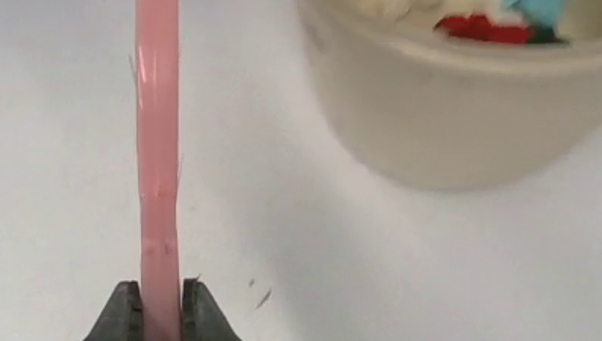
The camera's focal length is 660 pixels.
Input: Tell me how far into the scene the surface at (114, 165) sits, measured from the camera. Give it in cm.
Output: 54.3 cm
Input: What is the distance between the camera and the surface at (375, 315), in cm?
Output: 49.0 cm
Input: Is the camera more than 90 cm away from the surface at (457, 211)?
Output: No
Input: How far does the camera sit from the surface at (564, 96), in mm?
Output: 327 mm
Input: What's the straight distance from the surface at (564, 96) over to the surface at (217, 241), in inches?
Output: 11.0 in
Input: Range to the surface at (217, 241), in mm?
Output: 516 mm
